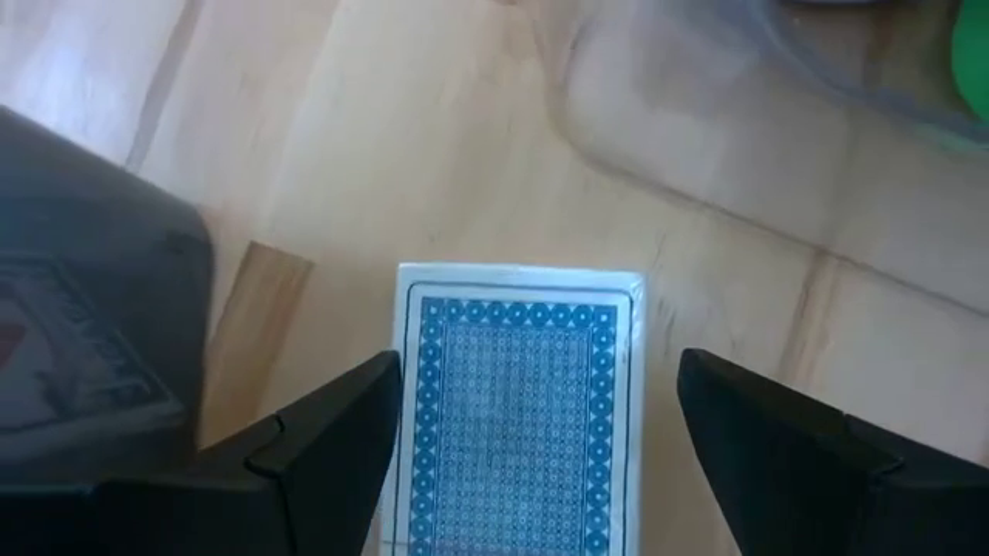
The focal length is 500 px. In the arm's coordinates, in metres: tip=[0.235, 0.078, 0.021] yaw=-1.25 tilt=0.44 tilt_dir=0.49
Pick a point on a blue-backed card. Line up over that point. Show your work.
Blue-backed card: pixel (518, 410)
Going straight down, the gripper lands at: (544, 366)
Error right in the image ≈ -0.007 m
Error up in the image ≈ -0.010 m
Image right, in the arm's axes = (cos(yaw), sin(yaw)) = (cos(-1.25), sin(-1.25)) = (0.315, -0.949)
Image up, in the arm's axes = (-sin(yaw), cos(yaw)) = (0.949, 0.315)
Move = error right × image right + error up × image up = -0.007 × (0.315, -0.949) + (-0.010) × (0.949, 0.315) = (-0.012, 0.003) m
Goal = tip + move = (0.235, 0.078) + (-0.012, 0.003) = (0.223, 0.081) m
Length of the move = √((-0.012)² + 0.003²) = 0.012 m
Lined up already (within 0.02 m)? 0.012 < 0.02, so yes
